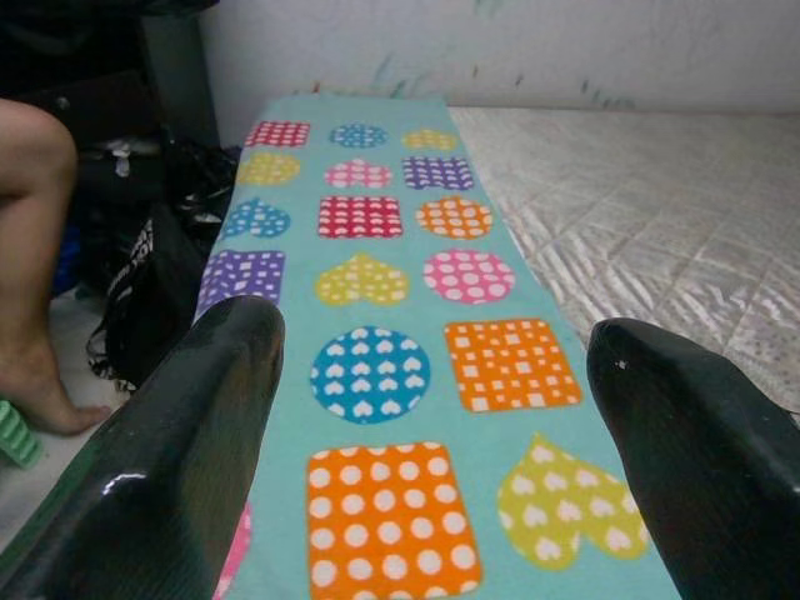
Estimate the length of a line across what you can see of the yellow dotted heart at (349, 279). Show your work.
Actual size: about 12.4 cm
Edges: (317, 280), (407, 278)
Size in pixels = sqrt((407 - 317)^2 + (280 - 278)^2) = 90 px
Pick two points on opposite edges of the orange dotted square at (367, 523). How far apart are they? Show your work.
Actual size: about 13.7 cm
Edges: (308, 528), (467, 517)
Size in pixels = sqrt((467 - 308)^2 + (528 - 517)^2) = 159 px
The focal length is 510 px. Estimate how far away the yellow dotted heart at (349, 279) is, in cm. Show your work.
Depth = focal length * actual size / size in pixels = 510 * 12.4 / 90 = 70.3 cm
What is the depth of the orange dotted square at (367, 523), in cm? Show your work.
Depth = focal length * actual size / size in pixels = 510 * 13.7 / 159 = 43.9 cm
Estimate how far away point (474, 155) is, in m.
1.073
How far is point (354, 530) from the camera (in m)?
0.429
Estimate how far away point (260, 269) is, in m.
0.709
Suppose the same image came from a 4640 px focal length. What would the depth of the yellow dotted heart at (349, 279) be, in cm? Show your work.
Depth = focal length * actual size / size in pixels = 4640 * 12.4 / 90 = 639.3 cm
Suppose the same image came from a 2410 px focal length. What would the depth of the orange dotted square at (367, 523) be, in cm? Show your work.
Depth = focal length * actual size / size in pixels = 2410 * 13.7 / 159 = 207.7 cm
